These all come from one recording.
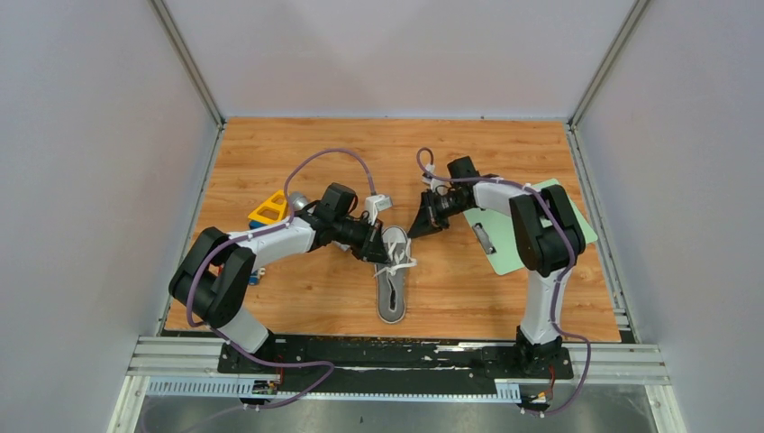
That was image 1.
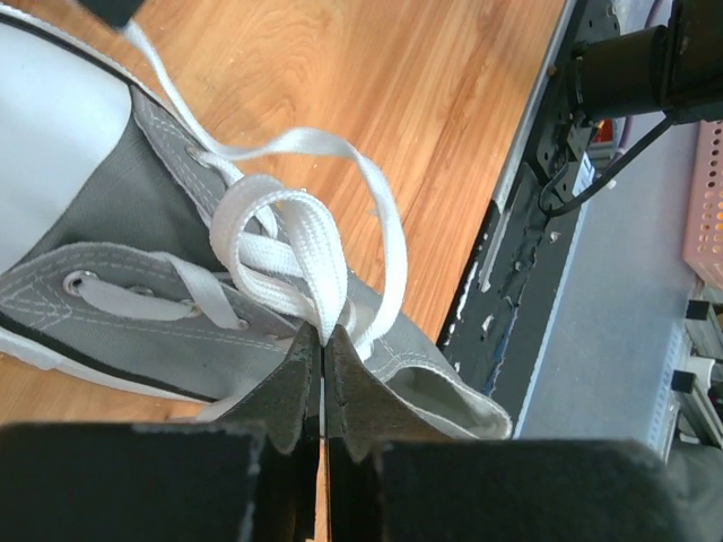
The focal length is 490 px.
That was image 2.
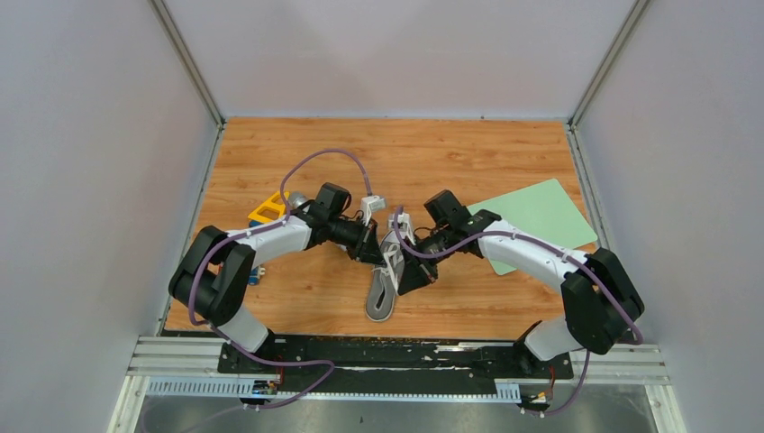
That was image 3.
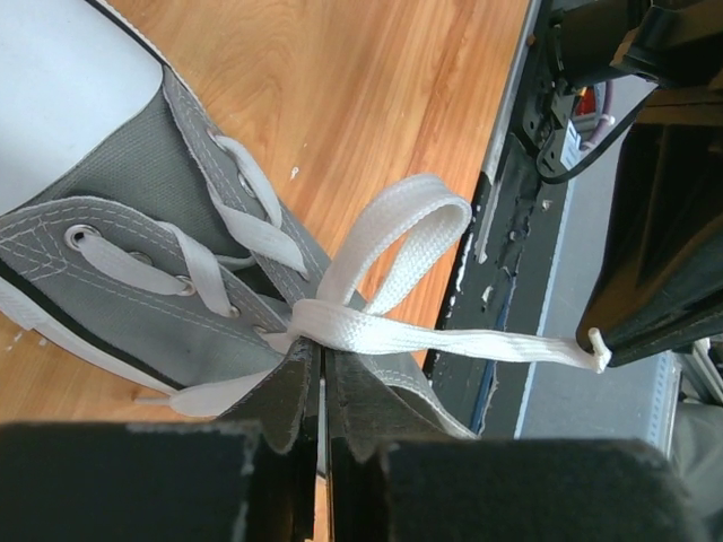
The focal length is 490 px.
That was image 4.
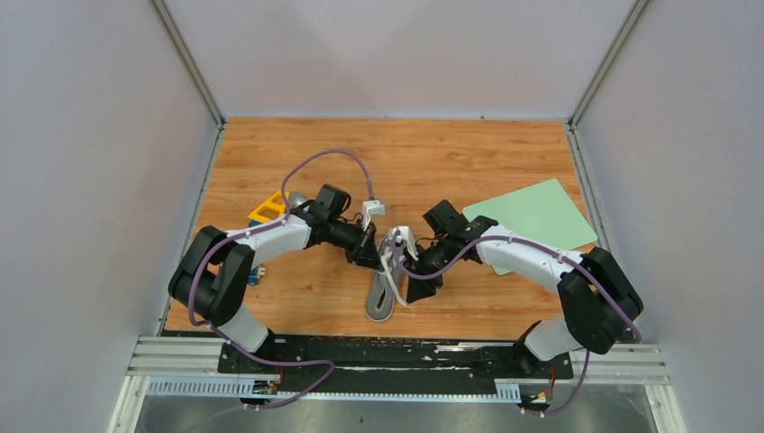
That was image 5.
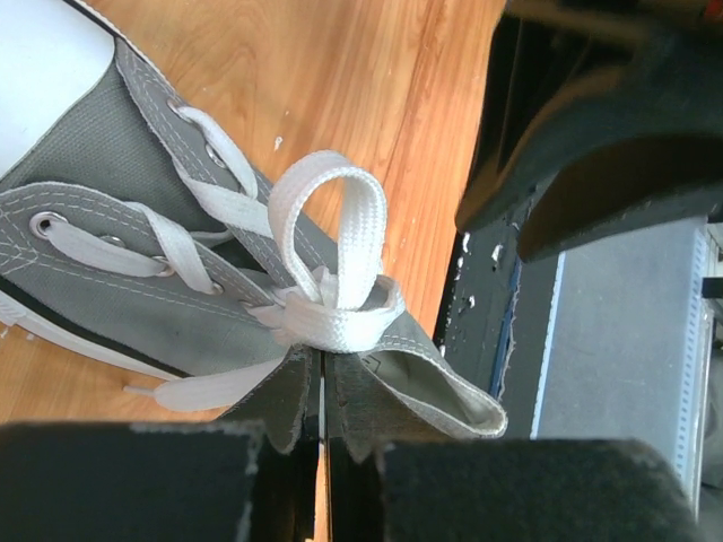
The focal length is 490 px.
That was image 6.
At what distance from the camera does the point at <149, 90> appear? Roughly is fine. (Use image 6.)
13 centimeters.
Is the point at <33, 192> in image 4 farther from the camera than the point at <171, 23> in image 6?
No.
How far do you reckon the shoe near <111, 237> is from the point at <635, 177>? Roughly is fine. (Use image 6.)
16 centimeters.
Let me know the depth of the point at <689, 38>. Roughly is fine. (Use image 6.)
10 centimeters.
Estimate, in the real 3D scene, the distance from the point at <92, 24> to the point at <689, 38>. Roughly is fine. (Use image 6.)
15 centimeters.
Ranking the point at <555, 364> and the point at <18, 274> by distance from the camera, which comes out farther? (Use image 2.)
The point at <555, 364>.
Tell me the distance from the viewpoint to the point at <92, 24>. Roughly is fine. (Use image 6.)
13 centimeters.
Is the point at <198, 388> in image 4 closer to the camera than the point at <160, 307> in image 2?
No.
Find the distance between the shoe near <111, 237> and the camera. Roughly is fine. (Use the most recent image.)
13 centimeters.
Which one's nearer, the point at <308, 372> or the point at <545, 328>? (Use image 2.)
The point at <308, 372>.
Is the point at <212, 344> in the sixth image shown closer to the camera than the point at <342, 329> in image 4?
No.
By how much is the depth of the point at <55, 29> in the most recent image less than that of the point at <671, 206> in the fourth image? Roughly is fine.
2 centimeters.
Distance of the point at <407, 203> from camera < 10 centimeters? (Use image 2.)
No.
